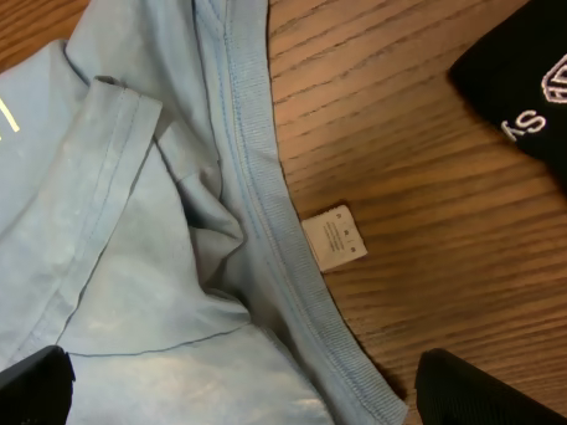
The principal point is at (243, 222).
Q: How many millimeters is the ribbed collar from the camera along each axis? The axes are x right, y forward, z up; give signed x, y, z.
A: (11, 199, 5)
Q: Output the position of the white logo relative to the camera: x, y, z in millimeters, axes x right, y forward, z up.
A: (120, 148, 53)
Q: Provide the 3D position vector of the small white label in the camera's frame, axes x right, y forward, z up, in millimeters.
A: (44, 195, -7)
